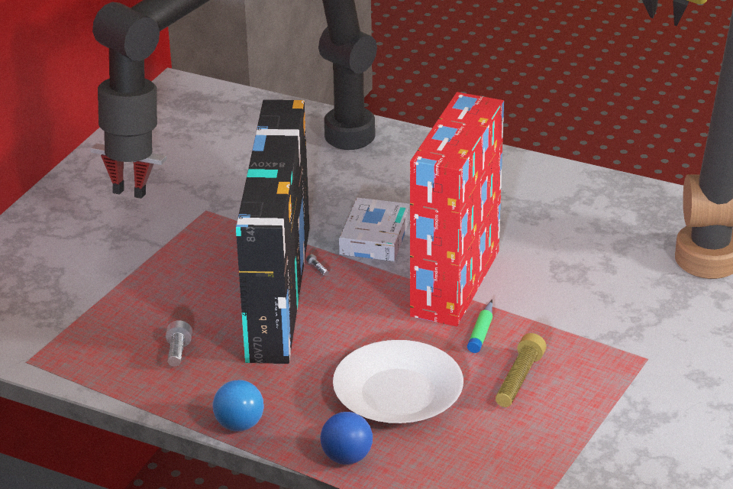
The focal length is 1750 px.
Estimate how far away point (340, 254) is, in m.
2.227
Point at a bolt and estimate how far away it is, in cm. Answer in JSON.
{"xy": [317, 264], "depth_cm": 219.5}
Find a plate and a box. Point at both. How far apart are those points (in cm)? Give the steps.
Plate: pixel (398, 381), depth: about 201.2 cm
Box: pixel (455, 208), depth: about 200.4 cm
Difference across the image: about 21.0 cm
Depth difference = 201.2 - 200.4 = 0.8 cm
Straight-line distance = sqrt(difference across the image^2 + depth difference^2) = sqrt(21.0^2 + 0.8^2) = 21.0 cm
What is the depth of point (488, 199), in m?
2.120
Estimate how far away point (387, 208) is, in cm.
226.5
